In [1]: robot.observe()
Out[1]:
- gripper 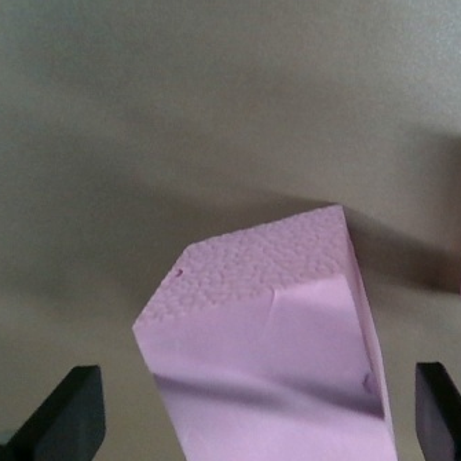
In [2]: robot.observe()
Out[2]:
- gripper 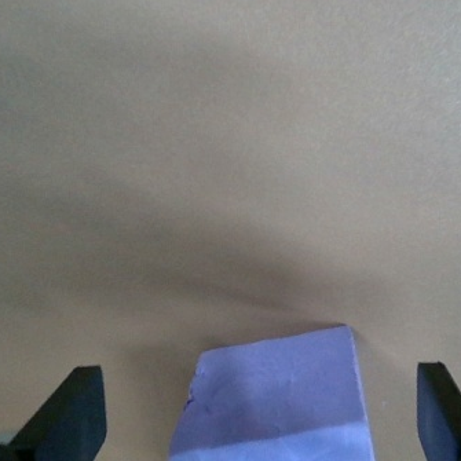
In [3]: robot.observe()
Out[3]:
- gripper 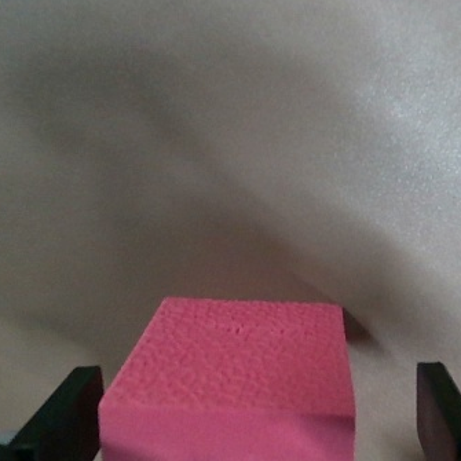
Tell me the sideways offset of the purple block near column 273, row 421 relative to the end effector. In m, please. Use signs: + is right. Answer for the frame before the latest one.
0.004
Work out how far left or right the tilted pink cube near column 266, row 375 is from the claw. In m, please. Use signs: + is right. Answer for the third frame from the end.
0.003
